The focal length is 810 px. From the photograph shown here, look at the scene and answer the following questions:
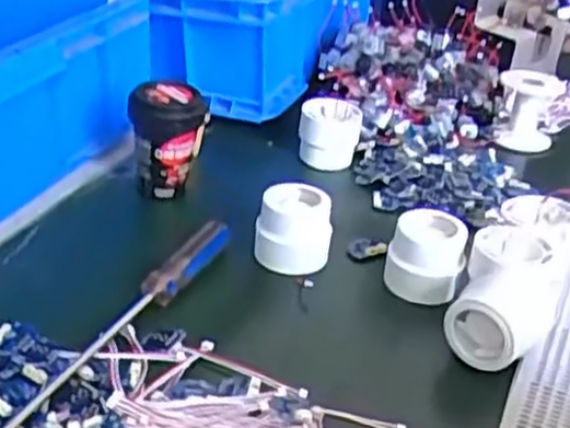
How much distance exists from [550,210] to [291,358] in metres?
0.23

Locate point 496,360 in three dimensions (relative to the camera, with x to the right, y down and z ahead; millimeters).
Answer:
(131, 91, 498)

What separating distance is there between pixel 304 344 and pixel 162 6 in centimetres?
35.6

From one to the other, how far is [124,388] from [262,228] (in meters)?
0.17

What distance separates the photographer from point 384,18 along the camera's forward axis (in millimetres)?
906

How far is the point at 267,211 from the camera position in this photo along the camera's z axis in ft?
1.89

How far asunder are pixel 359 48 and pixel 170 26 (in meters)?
0.21

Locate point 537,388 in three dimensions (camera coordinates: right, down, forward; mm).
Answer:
(151, 104, 480)

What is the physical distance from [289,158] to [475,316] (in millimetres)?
307

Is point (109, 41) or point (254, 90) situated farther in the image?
point (254, 90)

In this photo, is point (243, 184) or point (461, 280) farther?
point (243, 184)

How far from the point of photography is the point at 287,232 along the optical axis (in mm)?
570

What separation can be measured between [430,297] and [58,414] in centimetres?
26.0

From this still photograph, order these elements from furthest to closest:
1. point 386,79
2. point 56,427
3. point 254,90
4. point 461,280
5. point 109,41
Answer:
point 386,79 → point 254,90 → point 109,41 → point 461,280 → point 56,427

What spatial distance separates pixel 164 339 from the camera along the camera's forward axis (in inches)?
19.70

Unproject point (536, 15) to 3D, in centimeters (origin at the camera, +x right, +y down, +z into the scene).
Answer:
(30.7, -24.2, 98.7)

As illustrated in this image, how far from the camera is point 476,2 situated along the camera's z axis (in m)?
0.97

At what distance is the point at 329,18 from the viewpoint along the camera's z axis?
0.88 m

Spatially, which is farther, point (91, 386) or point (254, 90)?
point (254, 90)

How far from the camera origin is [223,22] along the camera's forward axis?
72.6 centimetres

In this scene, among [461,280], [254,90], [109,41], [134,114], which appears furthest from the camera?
[254,90]

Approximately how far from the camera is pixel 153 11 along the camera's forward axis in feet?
2.44

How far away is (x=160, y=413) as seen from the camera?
16.92 inches
